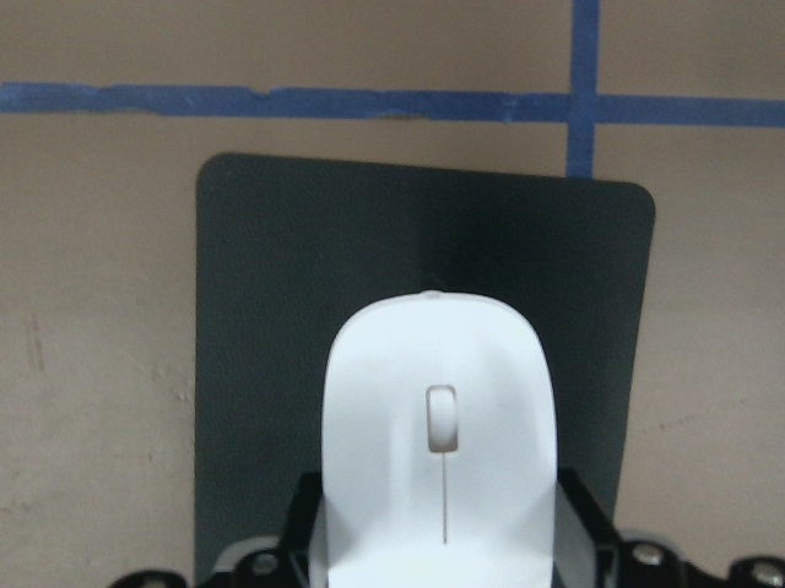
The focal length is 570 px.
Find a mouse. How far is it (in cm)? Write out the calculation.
Position in the image: (439, 423)
Opposite edges: (323, 439), (555, 439)
Size in the image = 555 − 323 = 232 px
Real size ≈ 5.8 cm
Distance = focal length × real size ÷ size in the image = 570 × 5.8 ÷ 232 = 14.2 cm
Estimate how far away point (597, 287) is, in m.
0.211
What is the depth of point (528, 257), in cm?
20.7
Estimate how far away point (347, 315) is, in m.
0.205
